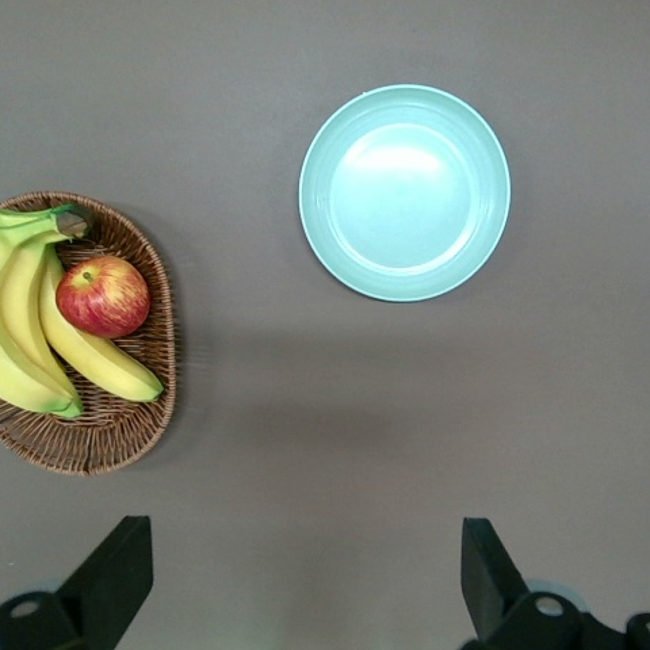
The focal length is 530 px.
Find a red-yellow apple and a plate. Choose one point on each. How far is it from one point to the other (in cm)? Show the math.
Red-yellow apple: at (103, 297), depth ≈ 45.7 cm
Plate: at (405, 188), depth ≈ 50.5 cm
Gap in the image plane ≈ 29.0 cm
Depth gap = 50.5 − 45.7 = 4.8 cm
Total distance = √(gap in the image plane² + depth gap²) = √(29.0² + 4.8²) = 29.4 cm
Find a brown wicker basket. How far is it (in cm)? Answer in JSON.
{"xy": [115, 429], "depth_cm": 54.3}
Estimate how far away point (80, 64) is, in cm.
48.5
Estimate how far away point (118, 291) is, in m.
0.46
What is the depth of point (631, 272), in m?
0.53
